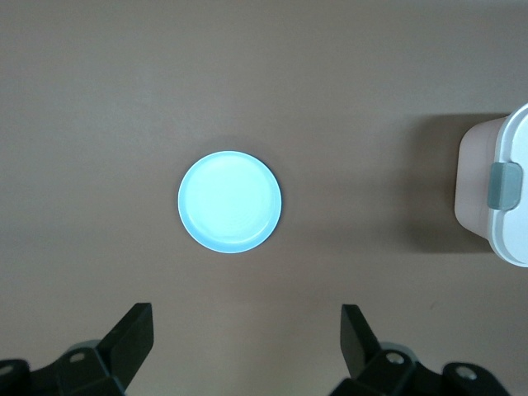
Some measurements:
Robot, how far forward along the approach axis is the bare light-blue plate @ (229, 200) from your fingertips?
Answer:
42.5 centimeters
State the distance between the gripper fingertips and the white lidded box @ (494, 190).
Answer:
43.3 centimeters
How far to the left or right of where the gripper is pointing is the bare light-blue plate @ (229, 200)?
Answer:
5.8 centimeters left
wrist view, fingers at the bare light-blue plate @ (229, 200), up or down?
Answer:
Up
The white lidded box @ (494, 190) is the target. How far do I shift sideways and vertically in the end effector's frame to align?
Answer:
32.6 centimeters right, 5.4 centimeters up
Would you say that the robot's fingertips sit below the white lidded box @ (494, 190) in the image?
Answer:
Yes
